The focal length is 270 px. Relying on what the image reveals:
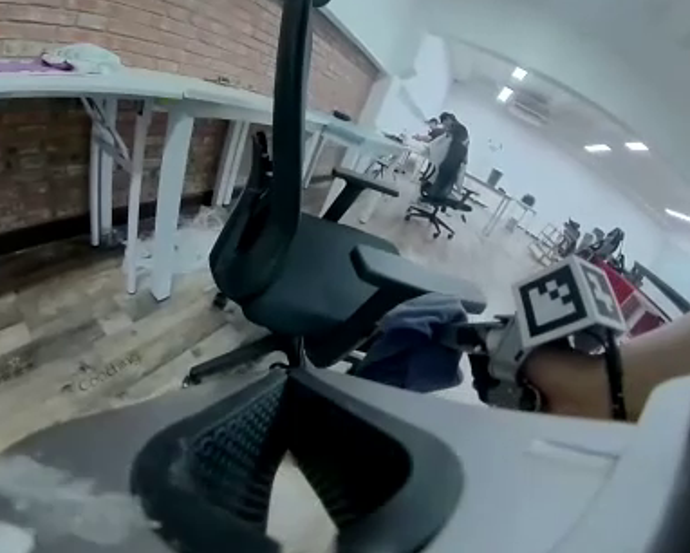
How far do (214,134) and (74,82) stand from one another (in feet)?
3.549

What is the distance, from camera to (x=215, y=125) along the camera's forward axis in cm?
119.6

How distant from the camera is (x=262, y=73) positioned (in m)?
1.259

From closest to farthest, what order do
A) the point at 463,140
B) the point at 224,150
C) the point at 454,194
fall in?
the point at 224,150 → the point at 463,140 → the point at 454,194

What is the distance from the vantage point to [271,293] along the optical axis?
20.38 inches

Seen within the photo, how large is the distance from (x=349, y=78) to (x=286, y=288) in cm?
245.3

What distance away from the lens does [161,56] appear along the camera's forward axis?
0.716 meters

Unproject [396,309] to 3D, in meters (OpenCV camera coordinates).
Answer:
(0.067, 0.044, 0.367)

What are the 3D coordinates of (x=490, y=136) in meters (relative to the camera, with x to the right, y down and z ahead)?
(2.970, -2.611, 4.836)

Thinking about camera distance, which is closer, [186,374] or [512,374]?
[512,374]

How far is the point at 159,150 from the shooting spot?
987 mm

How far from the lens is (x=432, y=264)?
7.785ft

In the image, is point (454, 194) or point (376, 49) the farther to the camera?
point (454, 194)

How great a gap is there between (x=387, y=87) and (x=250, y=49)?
6.766ft

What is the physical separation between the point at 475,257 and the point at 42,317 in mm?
3545

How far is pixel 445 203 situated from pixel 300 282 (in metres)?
2.703

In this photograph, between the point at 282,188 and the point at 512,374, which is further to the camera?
the point at 282,188

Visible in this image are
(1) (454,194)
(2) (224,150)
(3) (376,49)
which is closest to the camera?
(2) (224,150)

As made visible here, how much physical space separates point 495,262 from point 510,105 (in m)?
3.493

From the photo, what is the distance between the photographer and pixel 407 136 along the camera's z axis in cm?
272.9

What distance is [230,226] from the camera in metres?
0.545

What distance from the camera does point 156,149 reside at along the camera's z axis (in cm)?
96.6

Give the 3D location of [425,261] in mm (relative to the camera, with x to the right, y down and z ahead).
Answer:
(690, -124, 2376)
